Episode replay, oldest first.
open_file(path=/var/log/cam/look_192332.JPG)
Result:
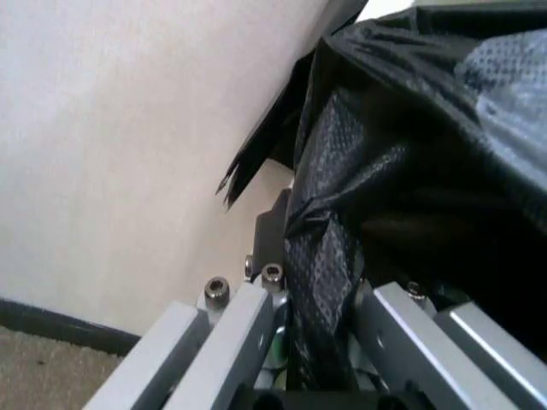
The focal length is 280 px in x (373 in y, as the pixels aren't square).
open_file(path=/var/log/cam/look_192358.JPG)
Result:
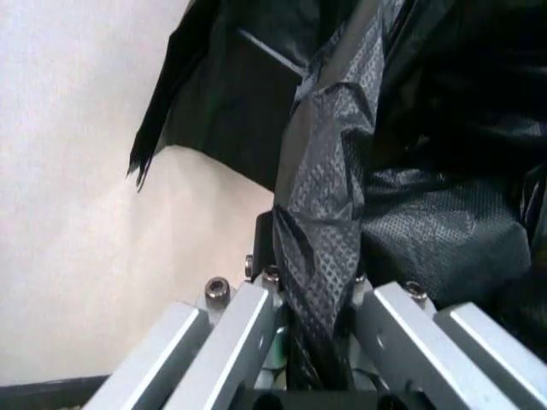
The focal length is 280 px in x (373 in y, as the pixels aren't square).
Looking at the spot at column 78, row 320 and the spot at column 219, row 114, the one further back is the spot at column 78, row 320.
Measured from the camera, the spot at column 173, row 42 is 21.4 cm away.
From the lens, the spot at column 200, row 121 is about 32.2 cm away.
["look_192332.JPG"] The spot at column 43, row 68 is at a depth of 24.3 cm.
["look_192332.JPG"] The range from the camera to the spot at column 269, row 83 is 26.8 cm.
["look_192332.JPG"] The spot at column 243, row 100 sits 27.5 cm from the camera.
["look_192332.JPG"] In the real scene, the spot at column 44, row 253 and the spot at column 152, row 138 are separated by 21.4 cm, point to point.
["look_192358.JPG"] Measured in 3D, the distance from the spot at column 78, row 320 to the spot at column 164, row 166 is 22.3 cm.
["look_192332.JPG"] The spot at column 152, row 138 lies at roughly 28.8 cm from the camera.
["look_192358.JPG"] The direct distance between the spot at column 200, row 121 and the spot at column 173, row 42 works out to 11.0 cm.
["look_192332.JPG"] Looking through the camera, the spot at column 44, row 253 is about 35.9 cm away.
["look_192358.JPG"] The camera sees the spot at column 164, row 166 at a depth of 33.6 cm.
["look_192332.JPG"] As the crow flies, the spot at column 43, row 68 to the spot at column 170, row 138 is 11.4 cm.
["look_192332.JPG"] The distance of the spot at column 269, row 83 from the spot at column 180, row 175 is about 13.0 cm.
